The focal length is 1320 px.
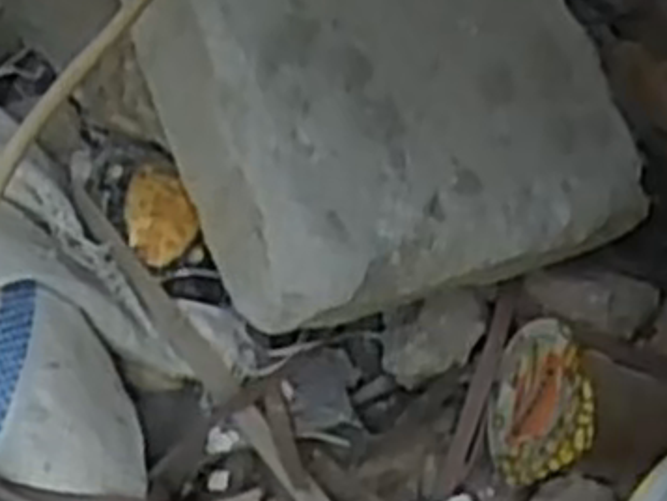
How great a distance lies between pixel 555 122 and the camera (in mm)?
602

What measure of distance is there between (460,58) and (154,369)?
19.4cm

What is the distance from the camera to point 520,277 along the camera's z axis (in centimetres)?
63.8

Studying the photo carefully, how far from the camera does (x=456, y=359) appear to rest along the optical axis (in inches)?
25.15

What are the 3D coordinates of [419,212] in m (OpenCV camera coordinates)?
(0.036, -0.016, 0.550)

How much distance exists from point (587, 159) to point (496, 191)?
5.7 centimetres

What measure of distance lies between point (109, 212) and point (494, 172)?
0.575ft

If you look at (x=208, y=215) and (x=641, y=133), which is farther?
(x=641, y=133)

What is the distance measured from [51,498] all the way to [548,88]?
0.284m

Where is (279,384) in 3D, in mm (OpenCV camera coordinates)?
(-24, 59, 585)

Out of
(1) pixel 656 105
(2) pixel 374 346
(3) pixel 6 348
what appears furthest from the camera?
(1) pixel 656 105

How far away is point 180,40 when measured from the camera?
0.541 metres

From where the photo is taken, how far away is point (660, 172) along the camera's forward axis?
0.677 metres

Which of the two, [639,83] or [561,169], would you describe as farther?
[639,83]

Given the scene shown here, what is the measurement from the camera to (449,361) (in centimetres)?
62.7

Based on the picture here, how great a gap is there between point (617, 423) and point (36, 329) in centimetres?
27.6

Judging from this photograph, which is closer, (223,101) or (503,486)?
(223,101)

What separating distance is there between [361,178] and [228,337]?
103 millimetres

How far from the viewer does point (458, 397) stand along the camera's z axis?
64.5 centimetres

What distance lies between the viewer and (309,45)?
549 millimetres

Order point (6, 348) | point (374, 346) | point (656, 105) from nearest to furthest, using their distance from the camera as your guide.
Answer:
point (6, 348)
point (374, 346)
point (656, 105)

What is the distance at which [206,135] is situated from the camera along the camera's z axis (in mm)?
545

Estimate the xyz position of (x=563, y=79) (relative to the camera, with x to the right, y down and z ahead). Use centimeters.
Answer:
(10.7, -7.9, 60.9)
